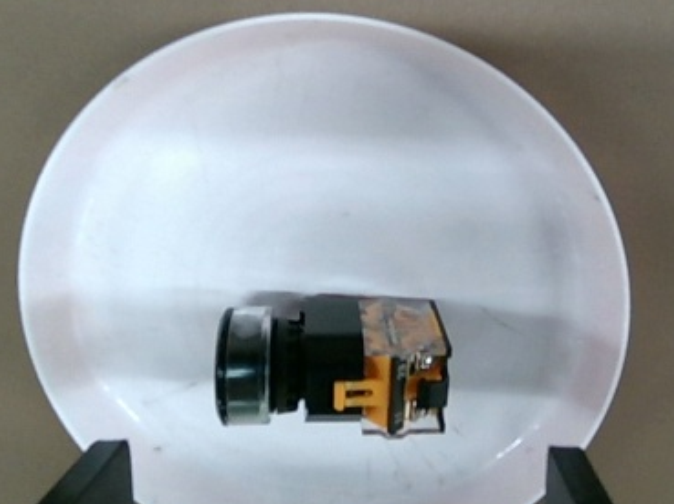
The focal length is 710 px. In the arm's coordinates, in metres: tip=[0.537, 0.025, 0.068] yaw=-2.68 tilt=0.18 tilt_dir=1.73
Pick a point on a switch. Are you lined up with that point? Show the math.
Switch: pixel (335, 364)
Going straight down, the gripper lands at: (358, 381)
Gap right in the image ≈ -0.007 m
Gap up in the image ≈ 0.004 m
Image right, in the arm's axes = (cos(yaw), sin(yaw)) = (cos(-2.68), sin(-2.68)) = (-0.895, -0.445)
Image up, in the arm's axes = (-sin(yaw), cos(yaw)) = (0.445, -0.895)
Move = gap right · image right + gap up · image up = -0.007 · (-0.895, -0.445) + 0.004 · (0.445, -0.895) = (0.008, 0.000) m
New position = tip + move = (0.537, 0.025) + (0.008, 0.000) = (0.545, 0.025) m
Length of the move = √(0.008² + 0.000²) = 0.008 m
Lined up (within 0.02 m)? 0.008 < 0.02, so yes
